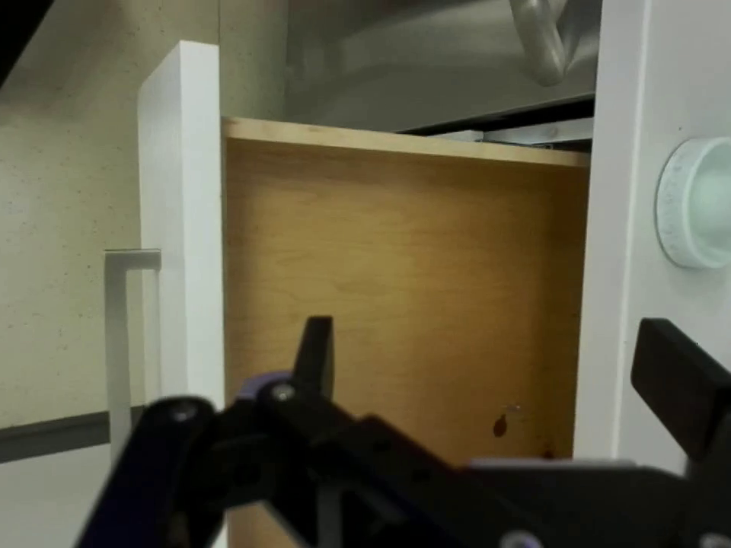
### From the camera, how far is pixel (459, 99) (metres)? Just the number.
0.597

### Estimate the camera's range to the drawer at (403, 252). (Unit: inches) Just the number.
20.6

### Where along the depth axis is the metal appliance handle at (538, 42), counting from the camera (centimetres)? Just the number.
46.8

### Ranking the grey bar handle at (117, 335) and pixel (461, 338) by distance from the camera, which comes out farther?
pixel (461, 338)

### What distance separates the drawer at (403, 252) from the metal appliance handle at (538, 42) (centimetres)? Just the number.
21.4

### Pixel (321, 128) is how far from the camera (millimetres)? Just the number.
360

